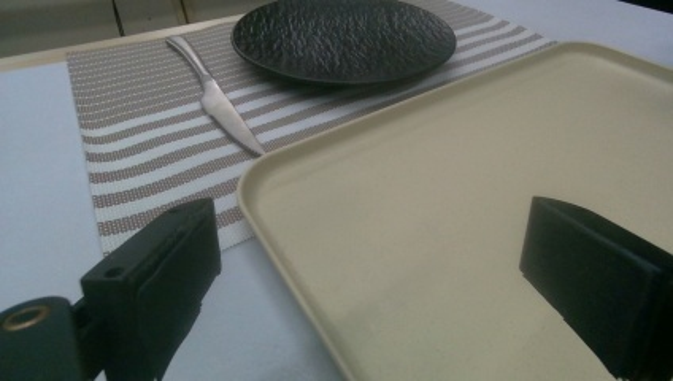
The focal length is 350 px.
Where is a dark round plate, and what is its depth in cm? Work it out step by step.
Location: (321, 42)
Edge pixels: (232, 42), (454, 42)
Span in pixels = 454 - 232 = 222 px
Physical span ≈ 19.9 cm
Depth = focal length * physical span / span in pixels = 350 * 19.9 / 222 = 31.4 cm
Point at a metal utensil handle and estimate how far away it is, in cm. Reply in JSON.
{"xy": [176, 42], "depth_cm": 34.2}
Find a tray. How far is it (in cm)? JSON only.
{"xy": [386, 205], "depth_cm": 19.9}
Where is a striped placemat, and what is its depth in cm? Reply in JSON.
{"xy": [164, 161], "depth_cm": 22.3}
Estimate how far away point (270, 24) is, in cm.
34.8
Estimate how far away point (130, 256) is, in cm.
6.5
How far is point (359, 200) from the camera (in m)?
0.201
